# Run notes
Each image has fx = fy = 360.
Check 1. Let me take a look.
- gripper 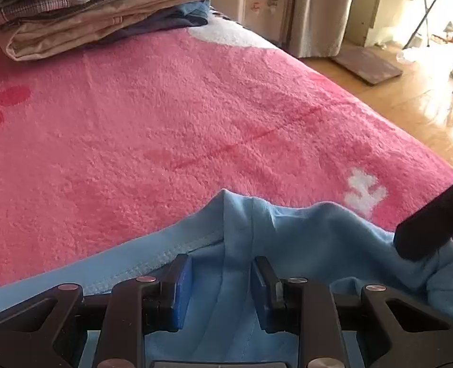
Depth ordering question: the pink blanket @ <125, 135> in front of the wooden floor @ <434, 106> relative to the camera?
yes
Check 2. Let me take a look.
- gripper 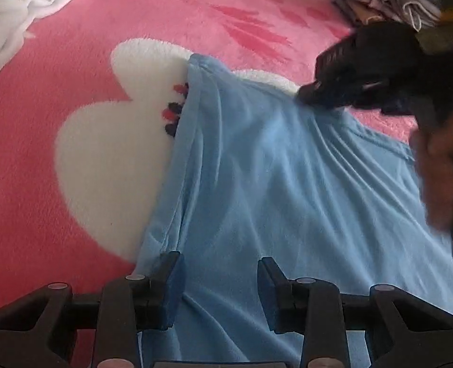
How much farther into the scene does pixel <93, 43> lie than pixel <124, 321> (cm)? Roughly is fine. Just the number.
16
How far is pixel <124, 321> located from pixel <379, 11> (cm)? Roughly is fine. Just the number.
60
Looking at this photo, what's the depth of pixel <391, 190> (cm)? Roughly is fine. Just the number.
26
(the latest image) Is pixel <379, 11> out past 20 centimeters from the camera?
yes
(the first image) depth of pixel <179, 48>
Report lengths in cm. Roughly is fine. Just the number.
31
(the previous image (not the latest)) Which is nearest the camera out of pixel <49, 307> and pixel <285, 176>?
pixel <49, 307>
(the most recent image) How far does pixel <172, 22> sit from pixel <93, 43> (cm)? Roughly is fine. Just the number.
10
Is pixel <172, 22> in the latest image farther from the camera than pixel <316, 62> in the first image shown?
no
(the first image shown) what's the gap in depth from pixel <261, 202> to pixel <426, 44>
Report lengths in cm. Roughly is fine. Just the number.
144
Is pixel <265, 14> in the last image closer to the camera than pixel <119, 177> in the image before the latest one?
no
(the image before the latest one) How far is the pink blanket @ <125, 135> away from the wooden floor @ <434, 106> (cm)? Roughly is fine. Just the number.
137
